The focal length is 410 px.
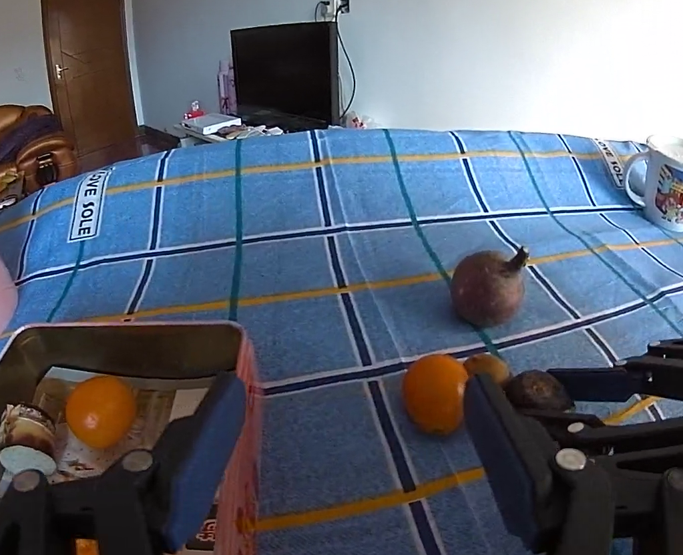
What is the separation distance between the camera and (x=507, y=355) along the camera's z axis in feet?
0.76

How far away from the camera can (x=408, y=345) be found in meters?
0.24

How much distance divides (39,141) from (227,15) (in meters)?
1.73

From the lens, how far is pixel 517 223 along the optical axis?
0.37 m

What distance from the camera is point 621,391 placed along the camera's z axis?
164 mm

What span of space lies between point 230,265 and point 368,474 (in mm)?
203

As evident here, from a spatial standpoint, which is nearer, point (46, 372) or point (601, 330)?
point (46, 372)

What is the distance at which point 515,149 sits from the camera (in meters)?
0.42

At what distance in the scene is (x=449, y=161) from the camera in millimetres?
405

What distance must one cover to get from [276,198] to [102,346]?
212mm

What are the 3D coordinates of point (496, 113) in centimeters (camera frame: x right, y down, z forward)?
(52.2, -55.5, 123.5)

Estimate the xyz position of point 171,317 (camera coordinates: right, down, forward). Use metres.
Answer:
(-0.117, 0.028, 0.265)

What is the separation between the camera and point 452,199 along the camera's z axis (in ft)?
1.26

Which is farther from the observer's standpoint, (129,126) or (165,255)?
(129,126)

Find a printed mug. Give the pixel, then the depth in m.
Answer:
(673, 186), 0.344 m

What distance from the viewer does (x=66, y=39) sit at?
281.9cm

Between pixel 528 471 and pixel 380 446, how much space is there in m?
0.12

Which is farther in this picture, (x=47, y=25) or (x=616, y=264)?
(x=47, y=25)
